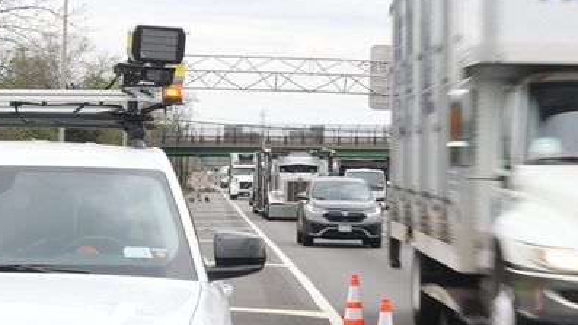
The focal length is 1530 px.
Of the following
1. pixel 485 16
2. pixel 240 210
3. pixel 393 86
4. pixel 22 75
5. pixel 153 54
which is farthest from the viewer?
pixel 240 210

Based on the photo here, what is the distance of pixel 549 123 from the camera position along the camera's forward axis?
12.0m

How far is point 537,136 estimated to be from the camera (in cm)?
1204

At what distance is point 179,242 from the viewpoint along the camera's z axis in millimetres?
6749

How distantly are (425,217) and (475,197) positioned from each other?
2564 mm

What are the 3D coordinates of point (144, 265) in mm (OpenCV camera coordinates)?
(-619, 444, 6545)

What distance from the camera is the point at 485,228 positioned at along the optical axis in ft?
40.5

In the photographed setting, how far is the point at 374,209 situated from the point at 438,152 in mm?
21180

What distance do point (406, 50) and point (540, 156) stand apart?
4552 millimetres

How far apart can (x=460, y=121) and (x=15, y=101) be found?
16.4ft

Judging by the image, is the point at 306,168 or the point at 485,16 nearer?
the point at 485,16

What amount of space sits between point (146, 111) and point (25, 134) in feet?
113

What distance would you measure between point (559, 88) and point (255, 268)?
222 inches

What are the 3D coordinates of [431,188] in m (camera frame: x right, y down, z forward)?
(1.36, 0.25, 14.70)

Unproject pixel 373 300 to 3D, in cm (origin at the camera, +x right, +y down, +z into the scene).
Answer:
(110, 180, 1997)

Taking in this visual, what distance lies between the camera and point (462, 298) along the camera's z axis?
13.8 meters

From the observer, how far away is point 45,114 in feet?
29.5

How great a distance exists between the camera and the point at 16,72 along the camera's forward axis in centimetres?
3965

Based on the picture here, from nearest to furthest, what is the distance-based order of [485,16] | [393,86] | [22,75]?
1. [485,16]
2. [393,86]
3. [22,75]

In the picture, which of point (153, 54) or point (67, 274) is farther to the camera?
point (153, 54)

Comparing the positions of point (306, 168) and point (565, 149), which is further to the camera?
point (306, 168)

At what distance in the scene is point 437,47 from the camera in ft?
46.1

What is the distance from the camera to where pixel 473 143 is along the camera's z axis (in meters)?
12.6
